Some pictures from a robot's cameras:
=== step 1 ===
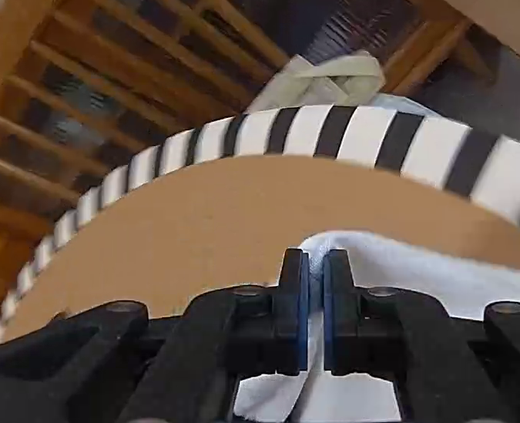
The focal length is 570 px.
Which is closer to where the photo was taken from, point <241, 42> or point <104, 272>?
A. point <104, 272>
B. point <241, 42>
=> A
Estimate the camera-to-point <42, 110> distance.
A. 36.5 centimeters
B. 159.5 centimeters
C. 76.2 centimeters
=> C
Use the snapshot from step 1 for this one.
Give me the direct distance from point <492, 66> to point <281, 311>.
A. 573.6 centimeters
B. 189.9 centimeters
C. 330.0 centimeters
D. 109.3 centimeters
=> D
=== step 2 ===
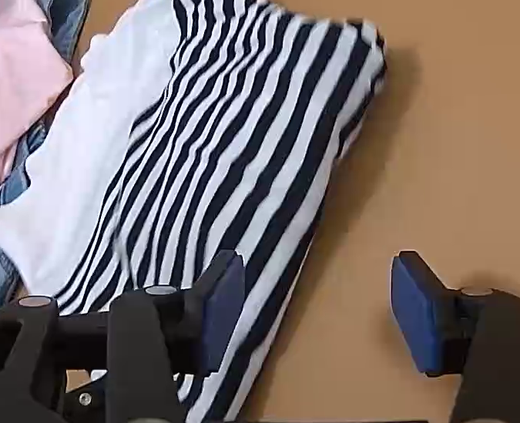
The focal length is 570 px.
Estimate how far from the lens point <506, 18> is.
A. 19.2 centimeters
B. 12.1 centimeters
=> A
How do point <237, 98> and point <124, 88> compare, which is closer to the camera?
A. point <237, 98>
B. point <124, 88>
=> A
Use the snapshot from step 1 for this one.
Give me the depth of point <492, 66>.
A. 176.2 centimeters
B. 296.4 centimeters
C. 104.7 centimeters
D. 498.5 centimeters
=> C
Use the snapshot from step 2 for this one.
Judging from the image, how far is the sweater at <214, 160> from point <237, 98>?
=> 3.1 centimeters.
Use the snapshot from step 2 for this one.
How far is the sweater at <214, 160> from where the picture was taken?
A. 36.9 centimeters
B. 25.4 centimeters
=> B
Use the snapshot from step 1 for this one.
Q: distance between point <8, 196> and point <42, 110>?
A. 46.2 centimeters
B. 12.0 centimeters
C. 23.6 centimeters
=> C
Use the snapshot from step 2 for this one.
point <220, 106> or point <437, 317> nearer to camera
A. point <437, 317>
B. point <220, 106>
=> A
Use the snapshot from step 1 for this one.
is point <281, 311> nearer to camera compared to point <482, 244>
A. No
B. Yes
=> B
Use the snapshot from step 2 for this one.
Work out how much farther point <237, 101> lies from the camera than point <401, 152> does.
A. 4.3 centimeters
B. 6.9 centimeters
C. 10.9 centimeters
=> A
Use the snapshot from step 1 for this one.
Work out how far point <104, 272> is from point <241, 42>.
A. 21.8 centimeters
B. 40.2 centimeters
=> B
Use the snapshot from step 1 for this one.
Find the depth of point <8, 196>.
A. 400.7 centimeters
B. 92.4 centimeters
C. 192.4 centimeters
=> B
